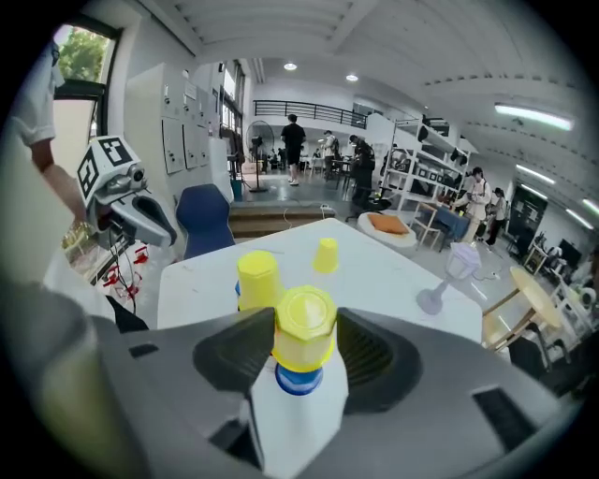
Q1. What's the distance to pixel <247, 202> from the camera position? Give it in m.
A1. 2.331 m

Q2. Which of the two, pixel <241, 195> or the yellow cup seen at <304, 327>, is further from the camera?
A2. pixel <241, 195>

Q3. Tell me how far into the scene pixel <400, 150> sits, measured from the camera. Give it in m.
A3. 1.973 m

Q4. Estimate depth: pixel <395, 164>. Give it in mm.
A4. 2126 mm

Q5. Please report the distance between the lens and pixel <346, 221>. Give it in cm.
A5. 246.8 cm

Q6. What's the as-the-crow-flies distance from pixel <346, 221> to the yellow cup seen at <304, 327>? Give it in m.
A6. 2.525 m

